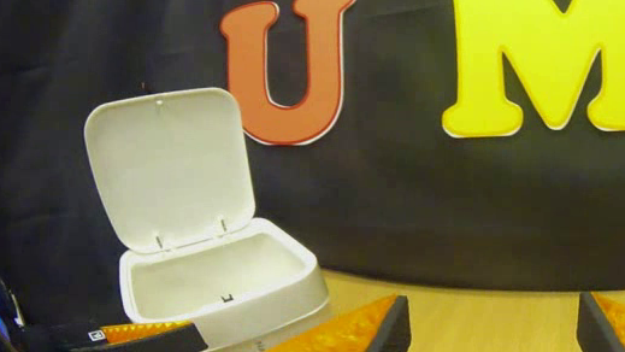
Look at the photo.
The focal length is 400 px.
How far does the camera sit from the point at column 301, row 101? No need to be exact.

It's about 73cm away.

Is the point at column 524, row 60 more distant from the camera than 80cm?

no

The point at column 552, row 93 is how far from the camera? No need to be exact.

Maybe 44cm.

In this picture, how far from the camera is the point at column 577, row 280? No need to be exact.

52cm.

